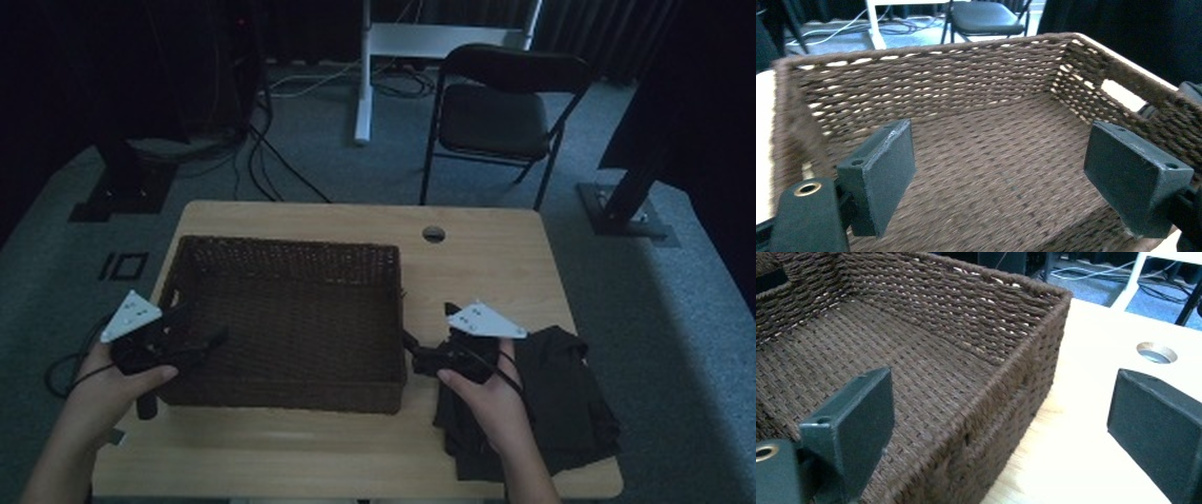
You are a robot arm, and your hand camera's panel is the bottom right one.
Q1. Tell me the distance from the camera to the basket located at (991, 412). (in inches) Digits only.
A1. 6.7

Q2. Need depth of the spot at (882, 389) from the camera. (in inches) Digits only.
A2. 3.0

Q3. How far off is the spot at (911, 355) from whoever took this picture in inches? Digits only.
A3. 14.4

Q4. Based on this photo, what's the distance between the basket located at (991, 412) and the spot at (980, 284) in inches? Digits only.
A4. 7.0

